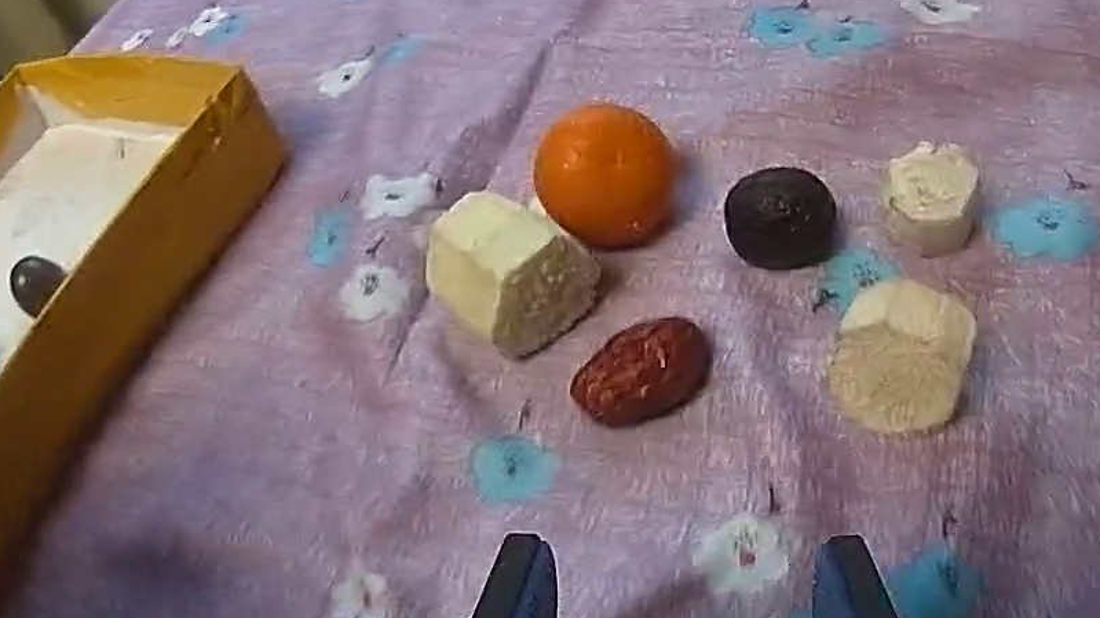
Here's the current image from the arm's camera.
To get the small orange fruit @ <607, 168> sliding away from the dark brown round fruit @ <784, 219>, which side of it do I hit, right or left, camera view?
right
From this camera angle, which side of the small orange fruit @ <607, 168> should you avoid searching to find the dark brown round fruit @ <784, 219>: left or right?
left
